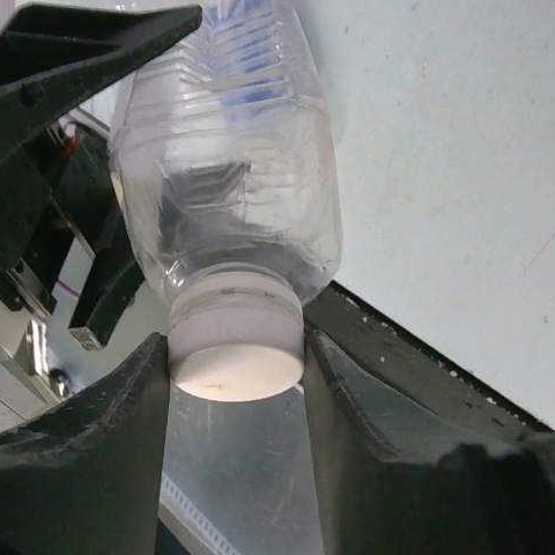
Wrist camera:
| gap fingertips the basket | Not in this picture |
| pixel of the white cap | (237, 348) |
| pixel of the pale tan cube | Not found |
